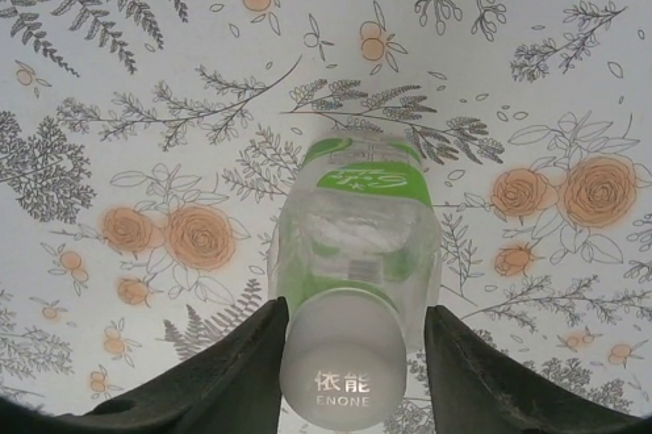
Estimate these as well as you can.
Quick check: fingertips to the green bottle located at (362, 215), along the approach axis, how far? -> 2.8 cm
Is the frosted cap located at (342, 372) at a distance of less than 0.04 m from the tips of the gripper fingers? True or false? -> True
